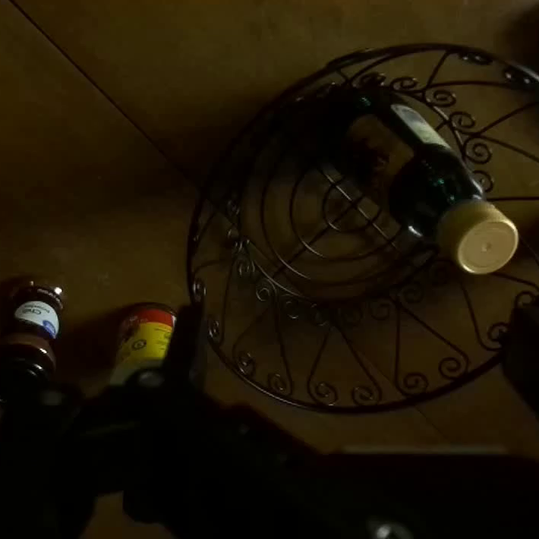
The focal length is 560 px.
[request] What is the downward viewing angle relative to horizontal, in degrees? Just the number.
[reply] 58
